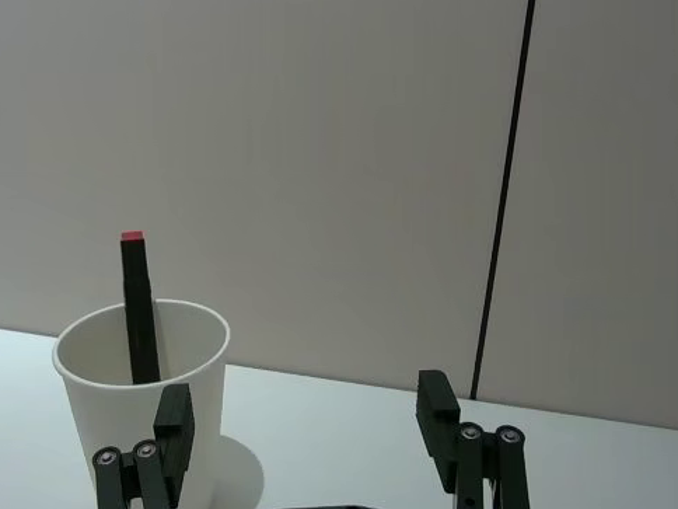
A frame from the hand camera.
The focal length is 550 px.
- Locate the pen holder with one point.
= column 143, row 405
